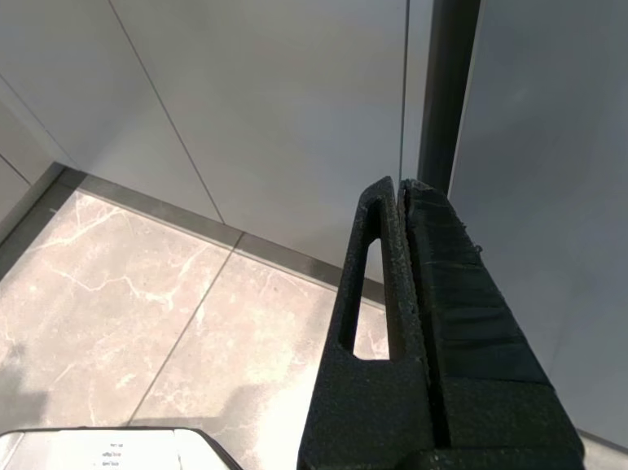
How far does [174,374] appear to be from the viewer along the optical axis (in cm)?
89.2

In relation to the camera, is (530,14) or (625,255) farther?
(625,255)

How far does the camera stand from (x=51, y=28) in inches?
23.93

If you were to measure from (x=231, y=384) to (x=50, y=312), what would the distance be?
35.2 centimetres

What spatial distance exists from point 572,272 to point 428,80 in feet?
0.64

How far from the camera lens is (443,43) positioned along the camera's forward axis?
0.38 meters

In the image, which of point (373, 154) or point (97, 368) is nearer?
point (373, 154)

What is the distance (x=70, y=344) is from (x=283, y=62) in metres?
0.69

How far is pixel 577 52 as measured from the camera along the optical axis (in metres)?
0.25

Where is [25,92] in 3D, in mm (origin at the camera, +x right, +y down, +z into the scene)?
(-415, -207, 786)

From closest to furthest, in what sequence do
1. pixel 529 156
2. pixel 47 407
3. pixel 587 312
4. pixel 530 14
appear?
pixel 530 14
pixel 529 156
pixel 587 312
pixel 47 407

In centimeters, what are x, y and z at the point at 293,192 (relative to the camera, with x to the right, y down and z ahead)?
(-2.6, -5.6, 68.5)

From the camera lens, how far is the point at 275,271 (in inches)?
37.58

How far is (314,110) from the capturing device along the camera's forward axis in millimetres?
519

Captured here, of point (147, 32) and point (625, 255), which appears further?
point (147, 32)

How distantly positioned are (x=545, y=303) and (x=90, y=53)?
562mm

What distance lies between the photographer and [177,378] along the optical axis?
888 millimetres

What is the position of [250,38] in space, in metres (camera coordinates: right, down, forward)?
(-0.057, -0.177, 0.472)

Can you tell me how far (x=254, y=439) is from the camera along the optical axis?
834 millimetres

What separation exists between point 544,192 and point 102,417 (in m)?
0.79

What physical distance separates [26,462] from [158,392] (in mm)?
248

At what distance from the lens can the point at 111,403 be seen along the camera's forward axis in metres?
0.88

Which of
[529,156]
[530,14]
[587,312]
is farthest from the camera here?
[587,312]
